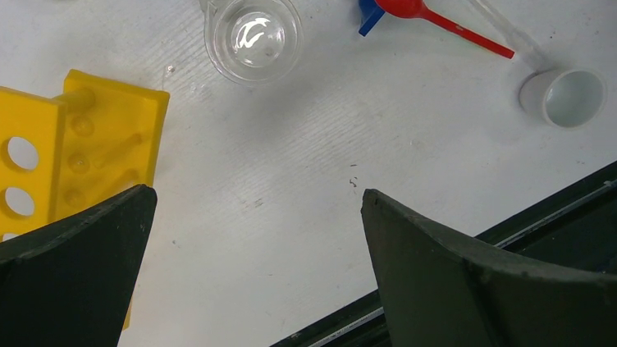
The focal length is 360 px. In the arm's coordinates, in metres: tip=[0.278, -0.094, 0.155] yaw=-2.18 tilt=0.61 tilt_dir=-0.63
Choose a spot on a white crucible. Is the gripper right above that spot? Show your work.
White crucible: pixel (564, 98)
Where the gripper would land: (261, 126)
Gap right in the image ≈ 0.232 m
Gap up in the image ≈ 0.027 m
Image right, in the arm's axes = (cos(yaw), sin(yaw)) = (cos(-2.18), sin(-2.18)) = (-0.572, -0.820)
Image up, in the arm's axes = (-sin(yaw), cos(yaw)) = (0.820, -0.572)
Move = gap right × image right + gap up × image up = 0.232 × (-0.572, -0.820) + 0.027 × (0.820, -0.572) = (-0.111, -0.206) m
Goal = tip + move = (0.278, -0.094) + (-0.111, -0.206) = (0.167, -0.300) m
Distance to move = √((-0.111)² + (-0.206)²) = 0.234 m
Lined up (within 0.02 m)? 0.234 ≥ 0.02, so no
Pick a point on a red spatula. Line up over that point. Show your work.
Red spatula: pixel (449, 23)
Where the gripper would land: (261, 126)
Gap right in the image ≈ 0.127 m
Gap up in the image ≈ 0.079 m
Image right, in the arm's axes = (cos(yaw), sin(yaw)) = (cos(-2.18), sin(-2.18)) = (-0.572, -0.820)
Image up, in the arm's axes = (-sin(yaw), cos(yaw)) = (0.820, -0.572)
Move = gap right × image right + gap up × image up = 0.127 × (-0.572, -0.820) + 0.079 × (0.820, -0.572) = (-0.008, -0.149) m
Goal = tip + move = (0.278, -0.094) + (-0.008, -0.149) = (0.270, -0.243) m
Distance to move = √((-0.008)² + (-0.149)²) = 0.149 m
Lined up before moving (within 0.02 m)? 0.149 ≥ 0.02, so no
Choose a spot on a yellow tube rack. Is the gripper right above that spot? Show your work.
Yellow tube rack: pixel (79, 146)
Where the gripper would land: (261, 126)
Gap right in the image ≈ -0.145 m
Gap up in the image ≈ -0.014 m
Image right, in the arm's axes = (cos(yaw), sin(yaw)) = (cos(-2.18), sin(-2.18)) = (-0.572, -0.820)
Image up, in the arm's axes = (-sin(yaw), cos(yaw)) = (0.820, -0.572)
Move = gap right × image right + gap up × image up = -0.145 × (-0.572, -0.820) + (-0.014) × (0.820, -0.572) = (0.071, 0.127) m
Goal = tip + move = (0.278, -0.094) + (0.071, 0.127) = (0.349, 0.033) m
Distance to move = √(0.071² + 0.127²) = 0.145 m
Lined up (within 0.02 m)? 0.145 ≥ 0.02, so no
